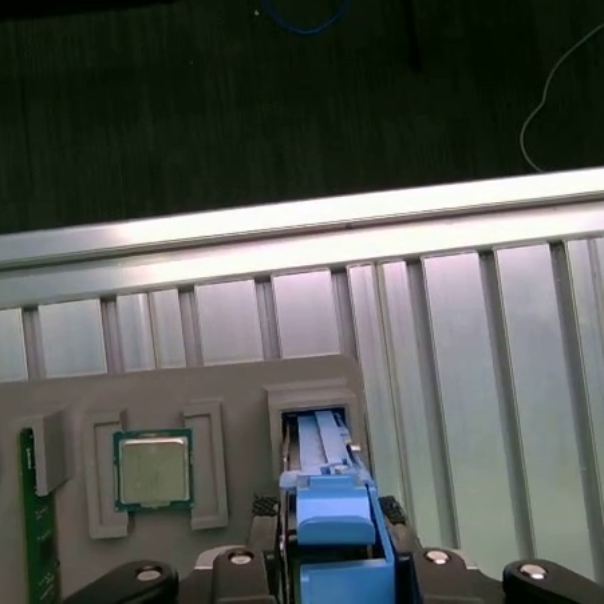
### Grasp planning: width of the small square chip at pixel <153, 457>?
I'd estimate 3.5 centimetres.

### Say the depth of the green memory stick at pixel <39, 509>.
Its depth is about 24.2 centimetres.

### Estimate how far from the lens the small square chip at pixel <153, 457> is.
The depth is 24.8 centimetres.

